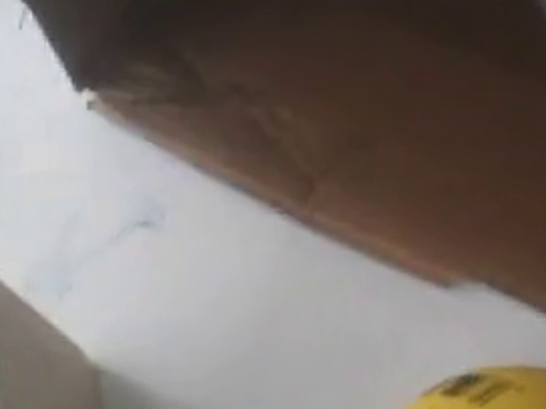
Q1. Find the distance between point 5,65 and the camera. [cm] Round it.
A1. approx. 26 cm

Q2. Estimate the distance between the camera and point 336,357. [cm] Round it.
A2. approx. 21 cm

Q3. How far off is point 183,45 from whoever took this picture in cm? Round it.
A3. approx. 25 cm

Q4. Estimate the true distance between point 179,301 and point 231,363. [cm] Round it.
A4. approx. 2 cm

Q5. Using depth, how far is point 474,141 from point 183,45 in cm? Round it.
A5. approx. 8 cm

